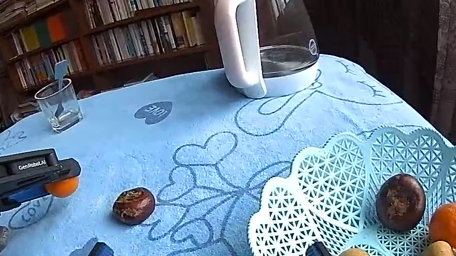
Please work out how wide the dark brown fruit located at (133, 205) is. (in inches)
about 1.6in
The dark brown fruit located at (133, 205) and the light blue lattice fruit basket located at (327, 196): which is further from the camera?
the dark brown fruit
